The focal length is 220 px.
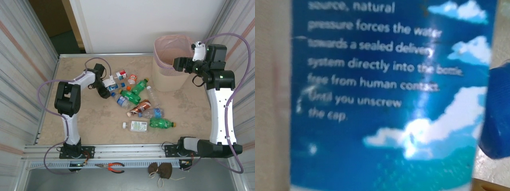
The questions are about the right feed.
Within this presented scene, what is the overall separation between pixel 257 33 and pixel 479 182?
0.108m

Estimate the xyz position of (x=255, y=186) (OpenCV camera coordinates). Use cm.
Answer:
(-6.0, 4.3, 10.5)

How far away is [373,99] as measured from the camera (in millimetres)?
40

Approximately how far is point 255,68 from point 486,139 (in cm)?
9.6

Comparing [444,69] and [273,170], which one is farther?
[273,170]

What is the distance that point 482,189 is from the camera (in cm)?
7.5

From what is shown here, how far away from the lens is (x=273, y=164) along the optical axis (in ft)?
0.338

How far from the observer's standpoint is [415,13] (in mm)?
39

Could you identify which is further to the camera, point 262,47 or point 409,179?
point 262,47

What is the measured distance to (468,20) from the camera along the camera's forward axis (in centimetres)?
4.1

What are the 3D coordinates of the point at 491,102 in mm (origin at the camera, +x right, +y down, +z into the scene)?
(33, 2, 66)

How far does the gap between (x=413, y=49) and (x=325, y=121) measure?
0.067ft

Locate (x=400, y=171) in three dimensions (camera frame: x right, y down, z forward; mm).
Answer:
(3, 15, 42)

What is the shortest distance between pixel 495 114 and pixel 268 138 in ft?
0.309

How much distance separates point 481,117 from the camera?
4.5cm

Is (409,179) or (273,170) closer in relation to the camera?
(409,179)

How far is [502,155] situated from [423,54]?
0.050 metres

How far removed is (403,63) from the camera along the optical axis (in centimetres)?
4.0

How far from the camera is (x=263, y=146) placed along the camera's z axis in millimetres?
102

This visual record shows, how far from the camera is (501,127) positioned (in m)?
0.066
